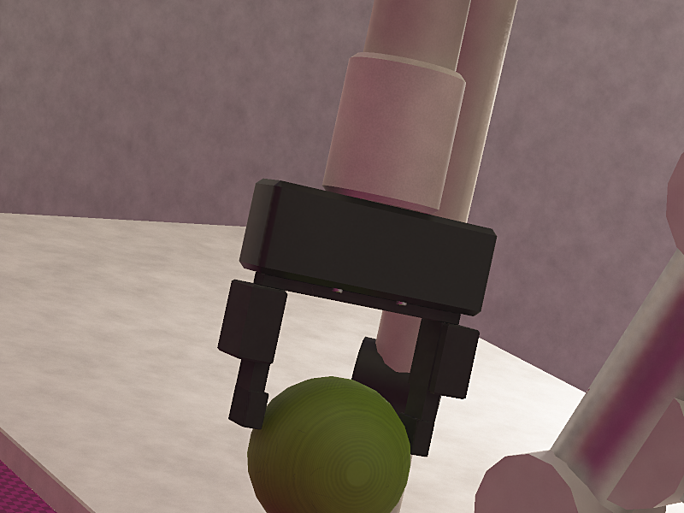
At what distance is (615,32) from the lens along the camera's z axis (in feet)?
13.647

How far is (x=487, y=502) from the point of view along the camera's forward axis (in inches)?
46.55

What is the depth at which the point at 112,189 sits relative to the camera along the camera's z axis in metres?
5.103

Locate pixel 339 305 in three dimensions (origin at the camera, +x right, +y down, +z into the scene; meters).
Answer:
(-0.004, 0.067, 2.241)

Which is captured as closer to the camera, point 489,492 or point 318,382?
point 318,382

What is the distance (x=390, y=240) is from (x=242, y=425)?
0.111m

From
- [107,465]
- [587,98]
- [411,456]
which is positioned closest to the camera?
[411,456]

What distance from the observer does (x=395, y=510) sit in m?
1.228

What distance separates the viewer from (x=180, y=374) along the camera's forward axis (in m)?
1.797

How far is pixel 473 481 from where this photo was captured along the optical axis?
1.655m

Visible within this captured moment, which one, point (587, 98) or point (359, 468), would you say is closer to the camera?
point (359, 468)

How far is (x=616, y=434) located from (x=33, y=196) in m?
4.336

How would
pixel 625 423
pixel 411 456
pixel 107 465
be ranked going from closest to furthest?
pixel 625 423
pixel 411 456
pixel 107 465

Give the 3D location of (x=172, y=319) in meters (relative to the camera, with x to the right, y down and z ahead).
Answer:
(-0.207, 0.076, 2.002)

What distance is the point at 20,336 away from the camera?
180.8 cm

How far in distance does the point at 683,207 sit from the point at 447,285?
32.3cm

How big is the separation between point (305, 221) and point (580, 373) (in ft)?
11.764

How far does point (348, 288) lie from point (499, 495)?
1.448 feet

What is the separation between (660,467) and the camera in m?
1.112

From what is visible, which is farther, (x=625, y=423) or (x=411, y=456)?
(x=411, y=456)

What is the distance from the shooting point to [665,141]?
4.106 metres

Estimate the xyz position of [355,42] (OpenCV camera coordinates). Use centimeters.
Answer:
(3.7, -59.7, 458.3)

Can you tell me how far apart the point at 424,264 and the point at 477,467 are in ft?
3.095
